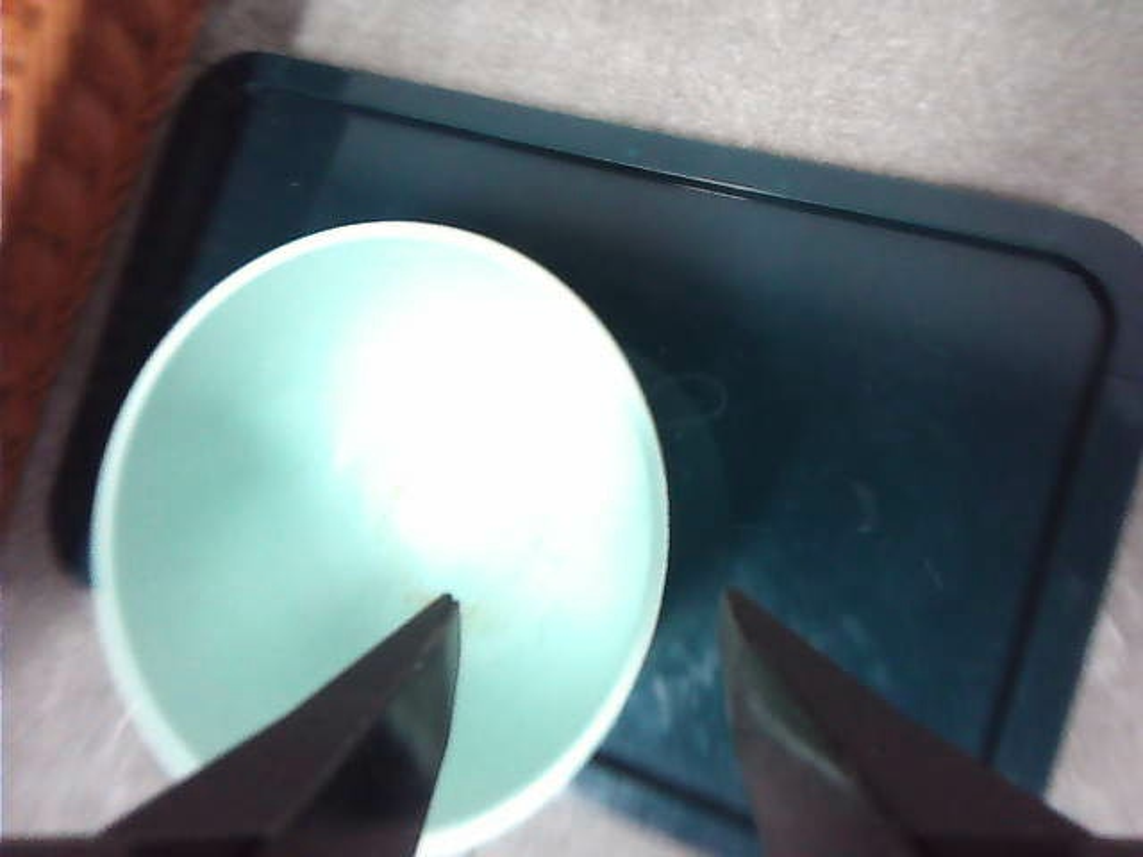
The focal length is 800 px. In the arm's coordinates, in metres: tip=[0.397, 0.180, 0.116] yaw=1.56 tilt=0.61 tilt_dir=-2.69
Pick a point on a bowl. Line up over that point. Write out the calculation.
Bowl: at (390, 418)
Going straight down, the gripper lands at: (628, 611)
Error right in the picture ≈ -0.073 m
Error up in the picture ≈ 0.044 m
Picture right, in the arm's axes = (cos(yaw), sin(yaw)) = (cos(1.56), sin(1.56)) = (0.011, 1.000)
Picture up, in the arm's axes = (-sin(yaw), cos(yaw)) = (-1.000, 0.011)
Move = error right · picture right + error up · picture up = -0.073 · (0.011, 1.000) + 0.044 · (-1.000, 0.011) = (-0.045, -0.073) m
Target = tip + move = (0.397, 0.180) + (-0.045, -0.073) = (0.352, 0.107) m
Length of the move = √((-0.045)² + (-0.073)²) = 0.086 m
Already lined up (within 0.02 m)? 0.086 ≥ 0.02, so no
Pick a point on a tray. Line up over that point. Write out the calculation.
Tray: at (890, 370)
Going straight down, the gripper lands at: (628, 611)
Error right in the picture ≈ 0.050 m
Error up in the picture ≈ 0.054 m
Picture right, in the arm's axes = (cos(yaw), sin(yaw)) = (cos(1.56), sin(1.56)) = (0.011, 1.000)
Picture up, in the arm's axes = (-sin(yaw), cos(yaw)) = (-1.000, 0.011)
Move = error right · picture right + error up · picture up = 0.050 · (0.011, 1.000) + 0.054 · (-1.000, 0.011) = (-0.053, 0.051) m
Target = tip + move = (0.397, 0.180) + (-0.053, 0.051) = (0.344, 0.231) m
Length of the move = √((-0.053)² + 0.051²) = 0.074 m
Already lined up (within 0.02 m)? 0.074 ≥ 0.02, so no
